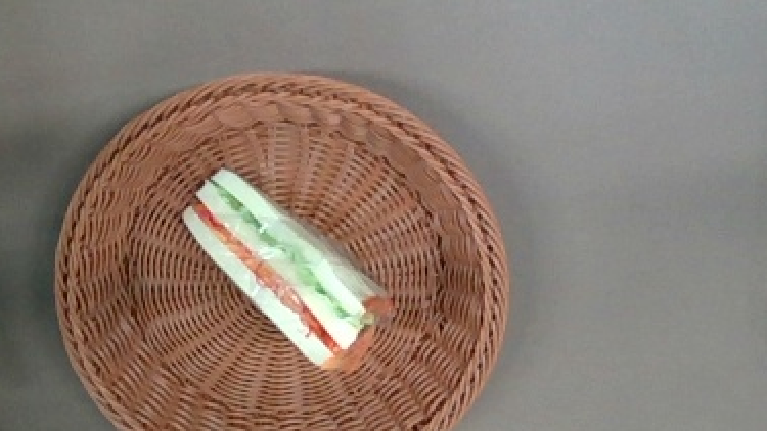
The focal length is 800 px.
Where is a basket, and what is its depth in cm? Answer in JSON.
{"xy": [178, 358], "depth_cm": 57.3}
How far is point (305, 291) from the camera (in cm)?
45.6
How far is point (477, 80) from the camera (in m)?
0.528
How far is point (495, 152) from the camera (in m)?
0.540
